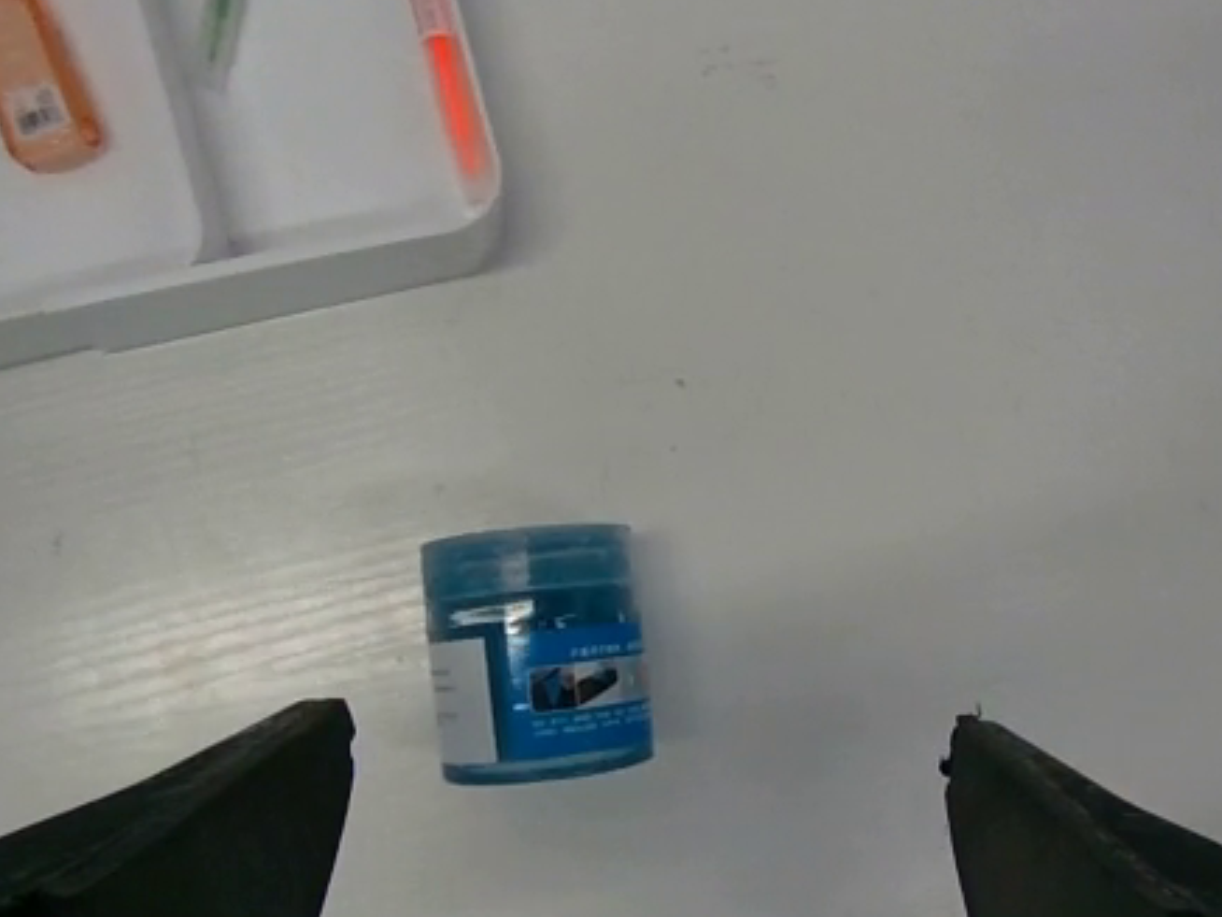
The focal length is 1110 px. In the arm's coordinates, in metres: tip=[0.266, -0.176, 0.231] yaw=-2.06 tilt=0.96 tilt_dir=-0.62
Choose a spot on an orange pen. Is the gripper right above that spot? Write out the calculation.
Orange pen: at (35, 88)
Going straight down, the gripper lands at: (568, 708)
Gap right in the image ~ -0.160 m
Gap up in the image ~ 0.186 m
Image right, in the arm's axes = (cos(yaw), sin(yaw)) = (cos(-2.06), sin(-2.06)) = (-0.470, -0.883)
Image up, in the arm's axes = (-sin(yaw), cos(yaw)) = (0.883, -0.470)
Move = gap right * image right + gap up * image up = -0.160 * (-0.470, -0.883) + 0.186 * (0.883, -0.470) = (0.239, 0.054) m
New position = tip + move = (0.266, -0.176) + (0.239, 0.054) = (0.505, -0.122) m
Distance to move = sqrt(0.239**2 + 0.054**2) = 0.245 m
Lined up (within 0.02 m)? 0.245 >= 0.02, so no
